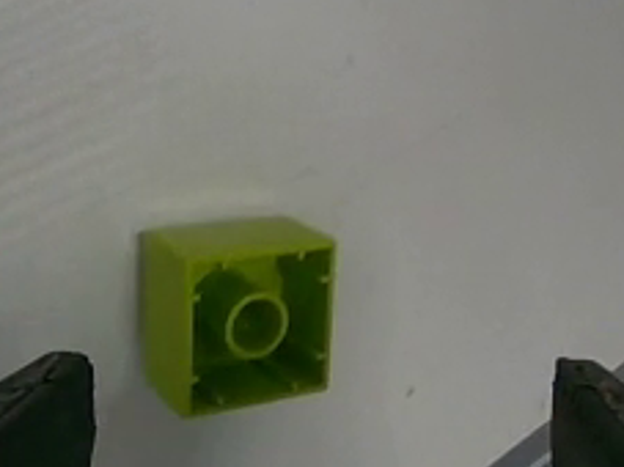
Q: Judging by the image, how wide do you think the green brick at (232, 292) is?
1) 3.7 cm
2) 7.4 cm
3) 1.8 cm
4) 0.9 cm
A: 1
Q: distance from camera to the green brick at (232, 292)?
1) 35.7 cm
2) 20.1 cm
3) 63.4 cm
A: 2
